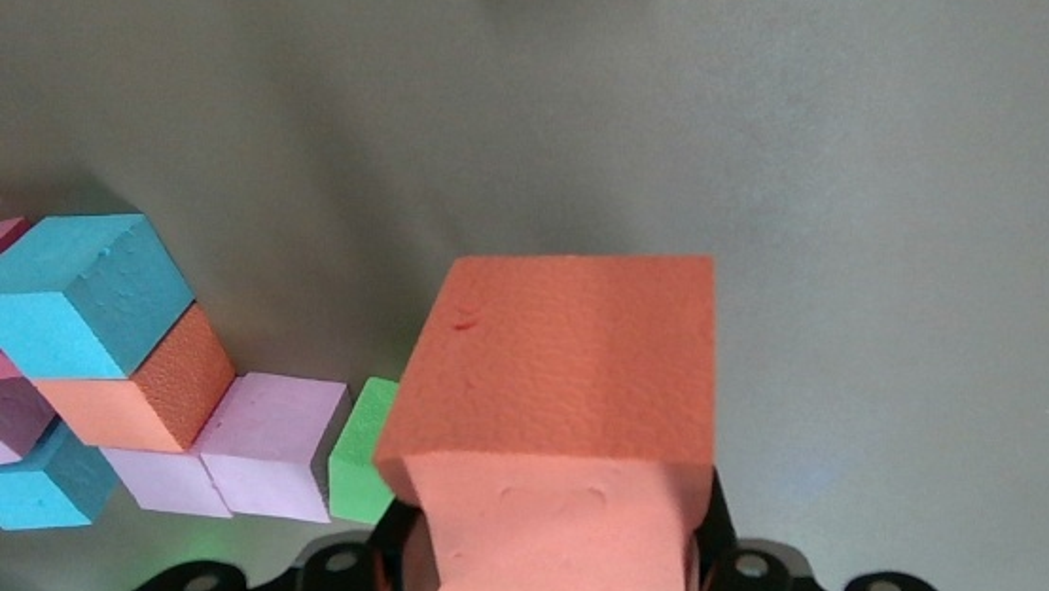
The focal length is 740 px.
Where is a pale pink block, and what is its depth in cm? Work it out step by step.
Position in the image: (267, 440)
Edge pixels: (262, 514), (279, 376)
Size in the image = √((279 - 262)² + (514 - 376)²) = 139 px
Actual size ≈ 8.1 cm
Depth = focal length × actual size / size in the image = 740 × 8.1 / 139 = 43.1 cm
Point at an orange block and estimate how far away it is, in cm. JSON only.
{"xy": [158, 408], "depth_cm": 38.6}
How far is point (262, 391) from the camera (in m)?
0.437
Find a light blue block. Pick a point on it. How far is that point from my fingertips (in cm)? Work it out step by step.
Where the fingertips would meet: pixel (565, 522), depth ≈ 16.4 cm
Light blue block: pixel (95, 292), depth ≈ 34.6 cm
Forward = object depth - fingertip depth = 34.6 - 16.4 = 18.2 cm
Right of the fingertips ≈ -23.5 cm
Down from the fingertips ≈ -4.0 cm
Distance = √(forward² + right² + down²) = √(18.2² + (-23.5)² + (-4.0)²) = 30.0 cm
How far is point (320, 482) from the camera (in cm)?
41.7
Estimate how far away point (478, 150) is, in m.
0.329
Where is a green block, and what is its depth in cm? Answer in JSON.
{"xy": [360, 497], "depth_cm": 40.8}
